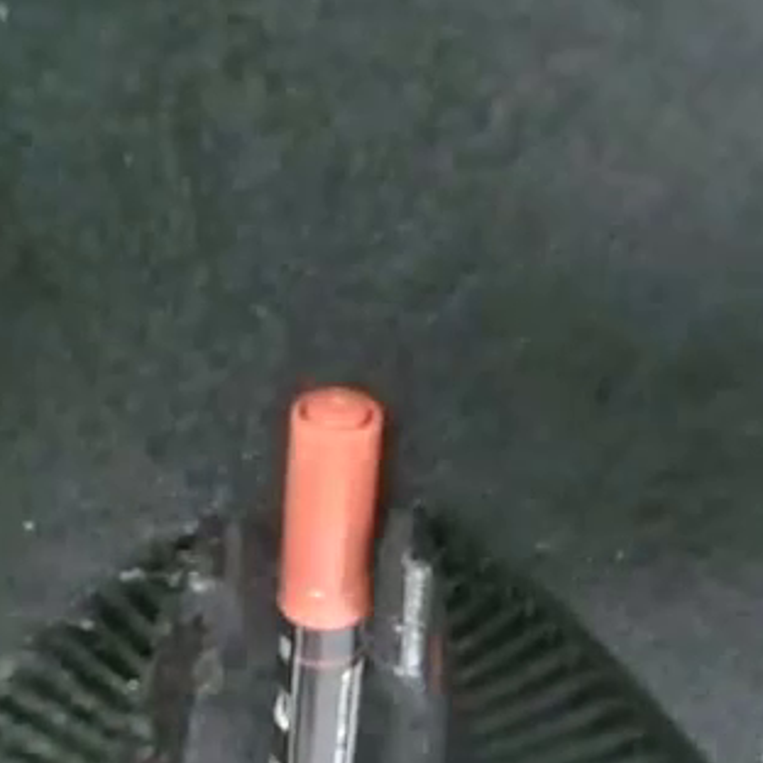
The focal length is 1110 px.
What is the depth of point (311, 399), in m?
0.137
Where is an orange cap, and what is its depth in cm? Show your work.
Location: (338, 421)
Opposite edges: (320, 630), (339, 388)
Apparent span = √((339 − 320)² + (630 − 388)²) = 243 px
Physical span ≈ 3.1 cm
Distance = focal length × physical span ÷ apparent span = 1110 × 3.1 ÷ 243 = 14.2 cm
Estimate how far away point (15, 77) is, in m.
0.121
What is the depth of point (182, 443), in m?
0.143
